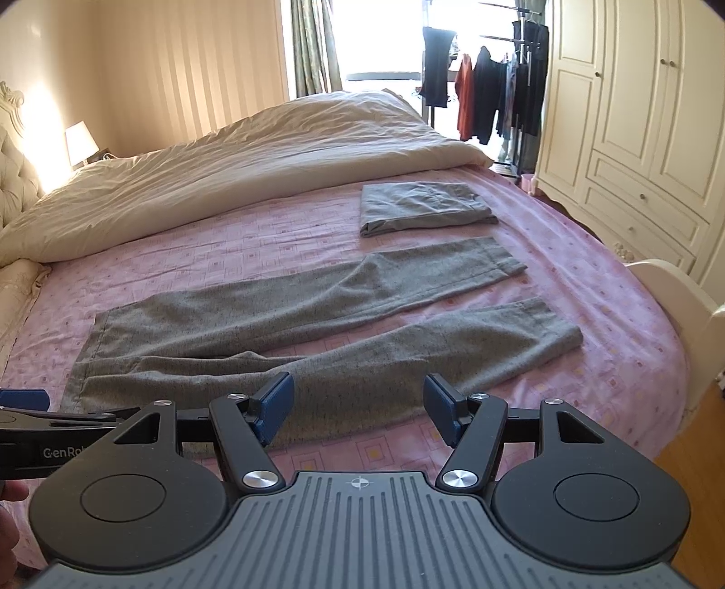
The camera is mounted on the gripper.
For this image, determine the depth of point (x=317, y=50). Round it. Answer: 80 inches.
Point (x=327, y=405) or point (x=170, y=409): which one is nearer the camera? Answer: Point (x=170, y=409).
what is distance of point (x=259, y=238) to the camera
Round it. Answer: 30 inches.
40 inches — is point (x=252, y=27) closer than that to the camera? True or false? Answer: False.
